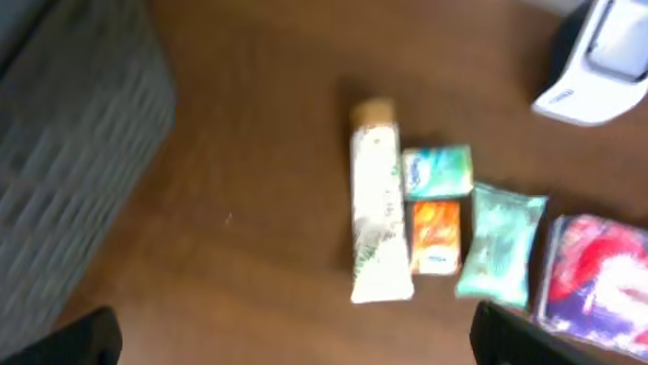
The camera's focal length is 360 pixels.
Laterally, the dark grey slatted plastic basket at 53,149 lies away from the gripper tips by 15.1 cm to the left.
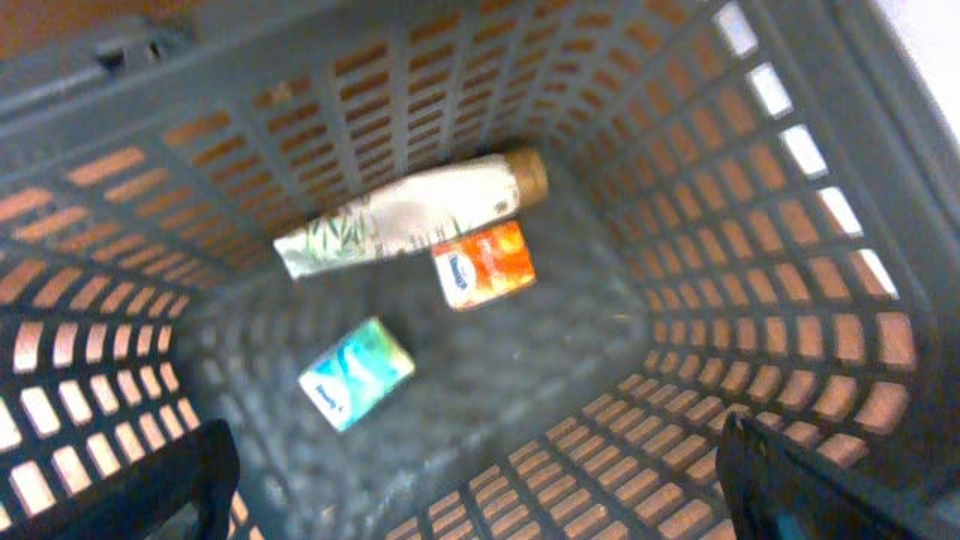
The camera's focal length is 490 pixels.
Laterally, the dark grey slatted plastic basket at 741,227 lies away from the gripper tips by 16.0 cm to the right.
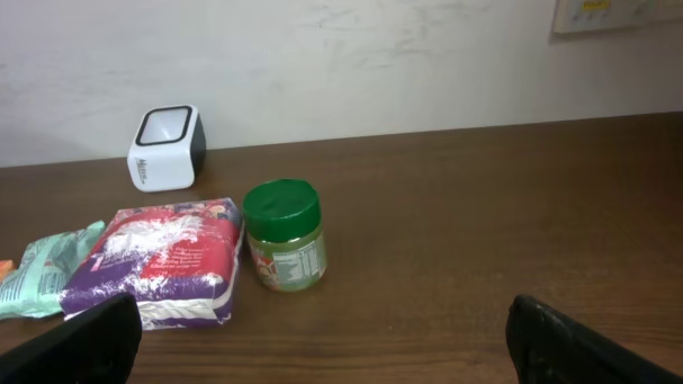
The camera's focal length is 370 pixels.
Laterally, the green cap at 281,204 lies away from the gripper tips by 3.3 cm to the left.
